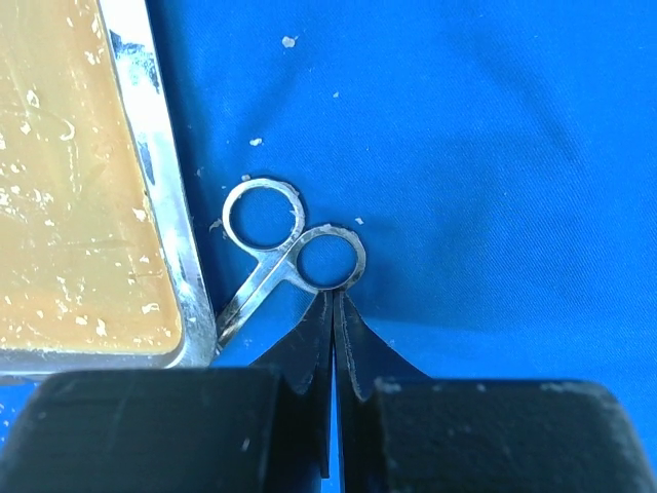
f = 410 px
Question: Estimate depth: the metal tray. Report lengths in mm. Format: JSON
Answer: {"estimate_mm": 105}

